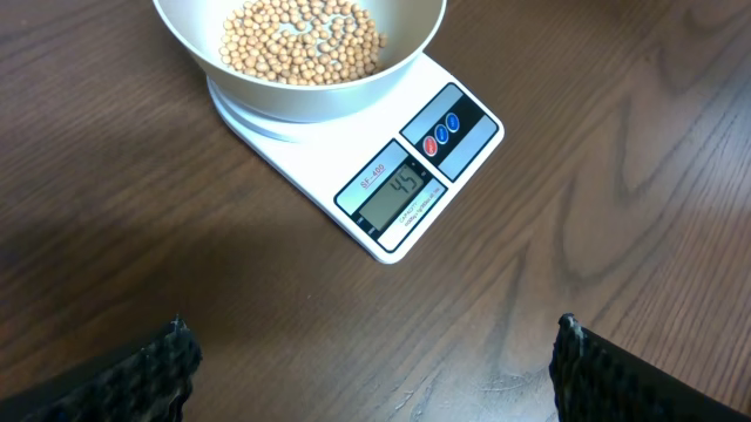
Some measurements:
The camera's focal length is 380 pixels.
Is the bowl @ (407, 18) leftwards compared to the claw? Yes or no?
=> No.
How deep is the bowl relative to the fingertips, in the gripper's pointing direction, in mm?
=> 217
How far ahead, along the approach direction, is the scale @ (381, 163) from the gripper fingers, in mm?
=> 190
Is my end effector aligned on the scale inside 7.2 mm? Yes or no?
=> No.
